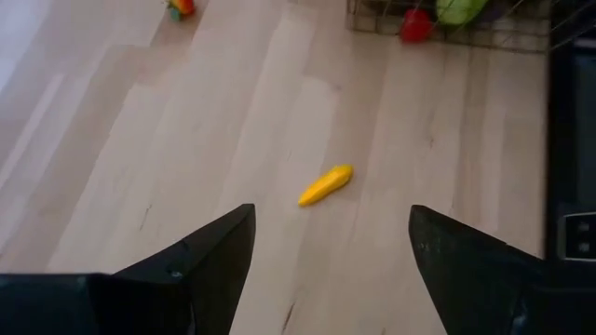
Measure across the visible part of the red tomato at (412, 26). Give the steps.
Physical size ≈ 3.4 cm
Edges: (401, 26), (432, 26)
Apparent size = 432 - 401 = 31 px
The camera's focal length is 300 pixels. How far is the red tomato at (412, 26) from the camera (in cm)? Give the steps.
Distance = focal length · physical size / apparent size = 300 · 3.4 / 31 = 32.9 cm
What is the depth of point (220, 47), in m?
0.37
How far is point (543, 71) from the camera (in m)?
0.36
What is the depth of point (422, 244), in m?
0.09
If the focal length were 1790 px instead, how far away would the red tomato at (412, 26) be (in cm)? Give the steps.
Distance = focal length · physical size / apparent size = 1790 · 3.4 / 31 = 196.3 cm
